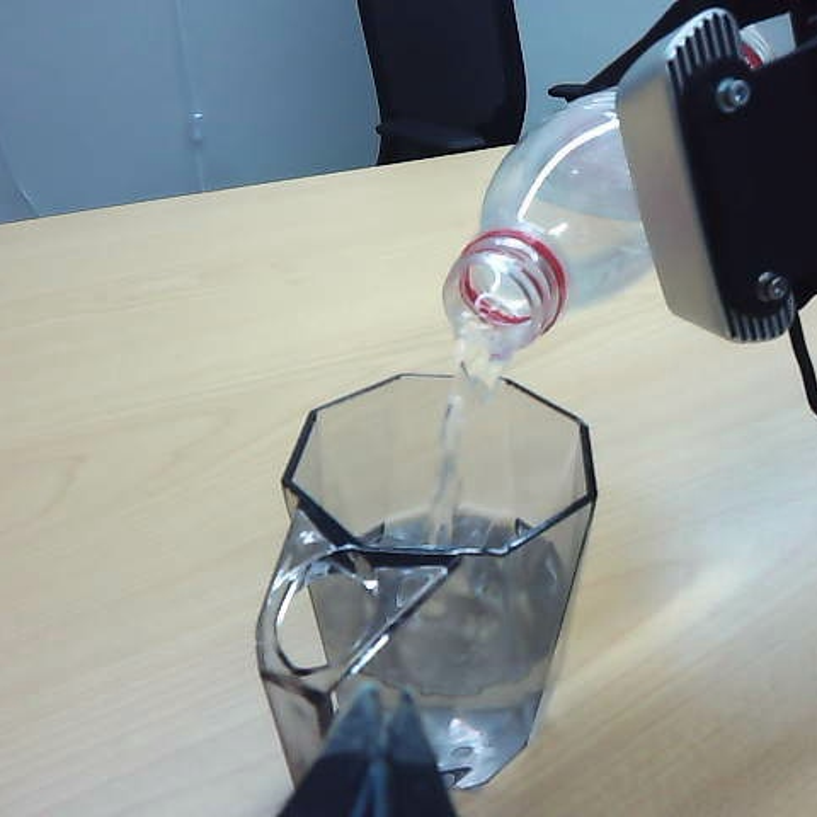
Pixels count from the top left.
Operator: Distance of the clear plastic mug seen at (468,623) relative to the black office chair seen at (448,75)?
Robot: Approximately 165.9 cm.
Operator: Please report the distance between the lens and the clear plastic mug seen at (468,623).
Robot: Approximately 17.8 cm.
